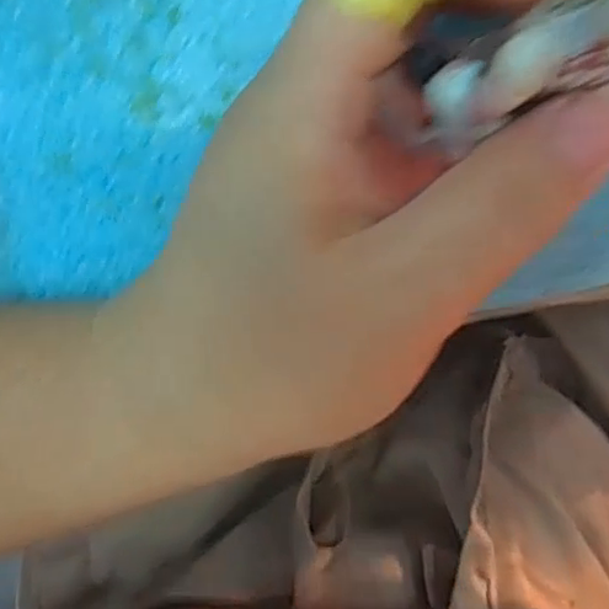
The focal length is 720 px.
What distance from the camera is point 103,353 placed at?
0.151 m

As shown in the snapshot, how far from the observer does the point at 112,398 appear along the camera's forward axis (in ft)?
0.489

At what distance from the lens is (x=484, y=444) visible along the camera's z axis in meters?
0.331

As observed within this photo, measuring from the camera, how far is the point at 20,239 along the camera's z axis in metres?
0.201

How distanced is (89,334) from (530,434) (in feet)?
0.813

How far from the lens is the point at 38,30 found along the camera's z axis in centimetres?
18.6

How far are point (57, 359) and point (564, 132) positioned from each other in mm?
110

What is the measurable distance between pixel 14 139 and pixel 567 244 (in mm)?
156

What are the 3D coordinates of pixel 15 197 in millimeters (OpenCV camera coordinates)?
(-84, -31, 198)

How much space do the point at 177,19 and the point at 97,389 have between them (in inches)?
4.05

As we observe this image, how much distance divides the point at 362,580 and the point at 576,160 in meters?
0.236

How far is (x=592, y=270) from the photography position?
0.676 ft

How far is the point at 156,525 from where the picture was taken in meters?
0.377

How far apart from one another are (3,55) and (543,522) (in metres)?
0.277

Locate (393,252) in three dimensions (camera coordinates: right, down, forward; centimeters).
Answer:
(1.5, -1.0, 13.2)

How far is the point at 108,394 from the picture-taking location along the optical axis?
0.489ft

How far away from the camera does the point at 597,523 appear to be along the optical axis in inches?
13.27

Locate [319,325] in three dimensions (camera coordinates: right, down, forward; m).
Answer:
(0.002, 0.003, 0.140)
